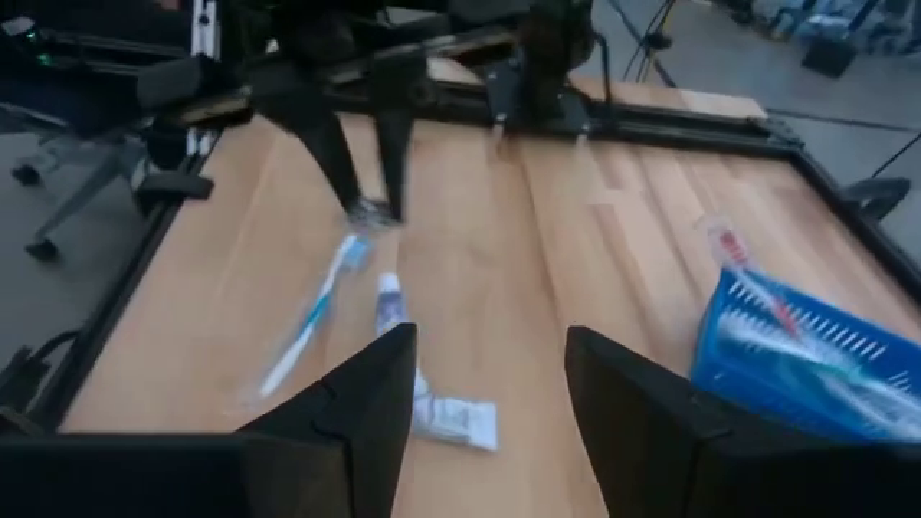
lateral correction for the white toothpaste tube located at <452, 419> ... Left.
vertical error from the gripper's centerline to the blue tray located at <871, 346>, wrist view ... 13.4 centimeters down.
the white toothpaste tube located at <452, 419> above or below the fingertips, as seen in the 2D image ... Below.
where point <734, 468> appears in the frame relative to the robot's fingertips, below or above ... Below.
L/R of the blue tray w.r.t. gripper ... Right.
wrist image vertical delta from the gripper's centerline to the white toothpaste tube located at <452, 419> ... 14.8 centimeters down.
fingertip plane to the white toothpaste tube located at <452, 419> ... 15.4 centimeters.
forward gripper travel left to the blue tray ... 22.3 centimeters.
